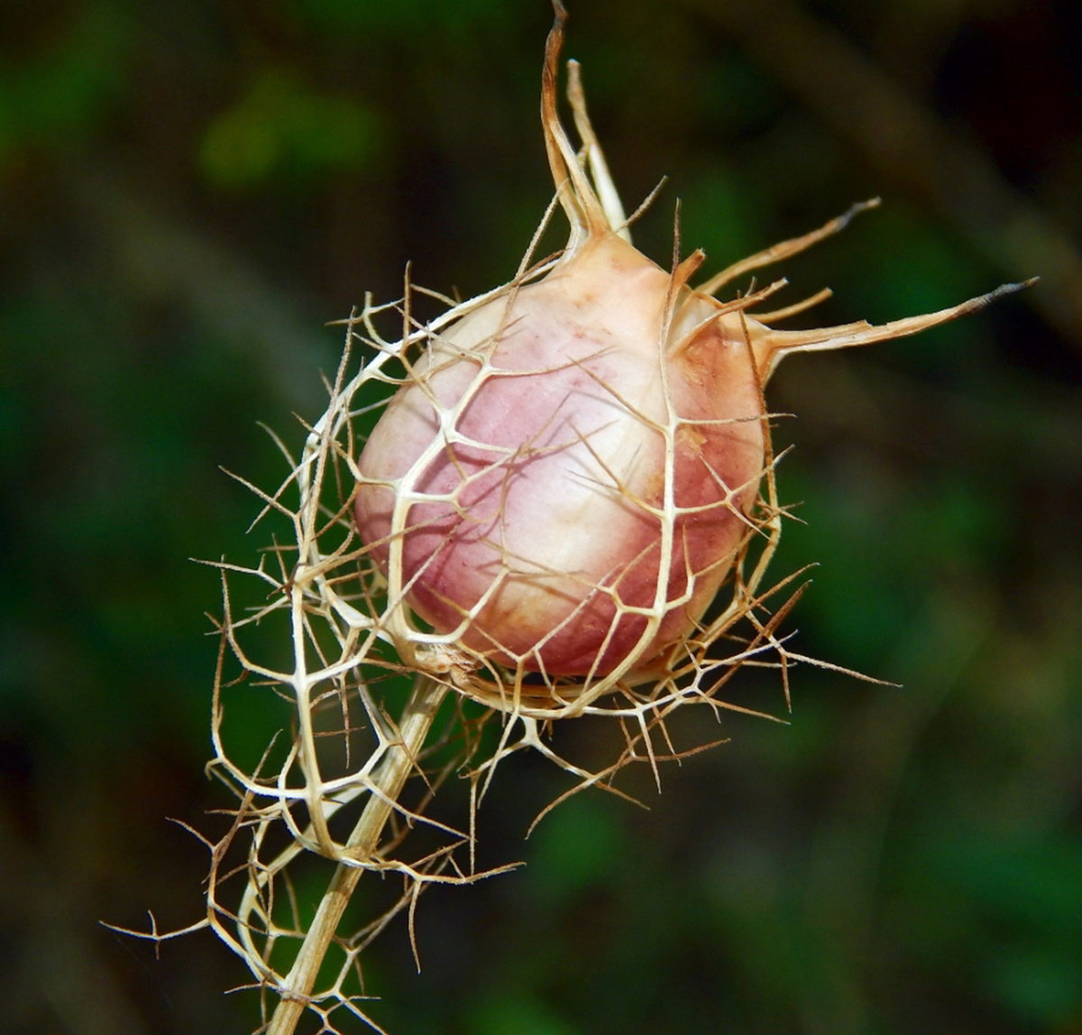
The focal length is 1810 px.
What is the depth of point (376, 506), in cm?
10.8
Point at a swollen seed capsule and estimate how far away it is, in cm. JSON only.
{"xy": [572, 466], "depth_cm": 10.3}
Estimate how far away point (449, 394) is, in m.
0.11
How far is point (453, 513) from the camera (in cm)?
10.5
